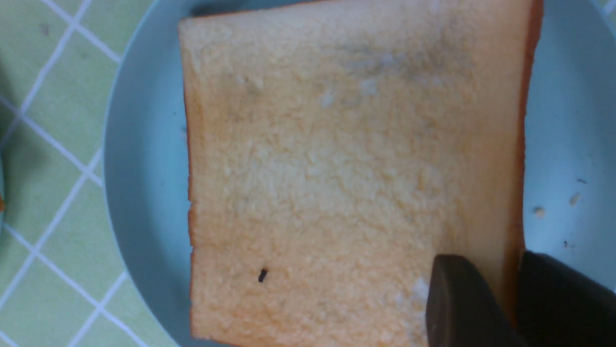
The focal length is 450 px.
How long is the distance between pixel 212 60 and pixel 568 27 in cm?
13.0

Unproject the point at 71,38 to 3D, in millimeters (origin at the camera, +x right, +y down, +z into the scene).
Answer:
(-98, -56, 192)

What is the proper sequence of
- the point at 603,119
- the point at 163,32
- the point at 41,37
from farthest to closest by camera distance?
the point at 41,37 > the point at 163,32 > the point at 603,119

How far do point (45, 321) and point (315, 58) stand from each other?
0.171 meters

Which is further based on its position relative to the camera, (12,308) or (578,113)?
(12,308)

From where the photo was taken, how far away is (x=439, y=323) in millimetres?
104

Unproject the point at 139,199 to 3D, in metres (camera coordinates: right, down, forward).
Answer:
(-0.067, 0.010, 0.183)

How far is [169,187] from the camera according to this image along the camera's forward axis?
0.187 metres

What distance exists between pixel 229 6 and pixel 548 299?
0.459 feet

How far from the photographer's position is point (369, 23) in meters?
0.169

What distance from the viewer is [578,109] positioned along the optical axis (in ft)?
0.493

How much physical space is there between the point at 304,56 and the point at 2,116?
0.450 ft

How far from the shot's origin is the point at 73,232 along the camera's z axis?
20.2 centimetres

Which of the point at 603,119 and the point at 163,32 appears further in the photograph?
the point at 163,32

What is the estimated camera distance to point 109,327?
0.204 m

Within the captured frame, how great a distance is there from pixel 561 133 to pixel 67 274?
0.209m

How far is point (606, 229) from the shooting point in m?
0.151

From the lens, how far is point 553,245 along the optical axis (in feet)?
0.522

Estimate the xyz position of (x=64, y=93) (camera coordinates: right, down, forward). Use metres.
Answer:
(-0.103, -0.034, 0.196)

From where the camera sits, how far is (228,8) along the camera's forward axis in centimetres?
16.9

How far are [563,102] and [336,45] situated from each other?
8.2 centimetres

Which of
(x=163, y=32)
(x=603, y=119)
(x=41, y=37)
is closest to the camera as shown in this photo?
(x=603, y=119)

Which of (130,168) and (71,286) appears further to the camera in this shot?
(71,286)
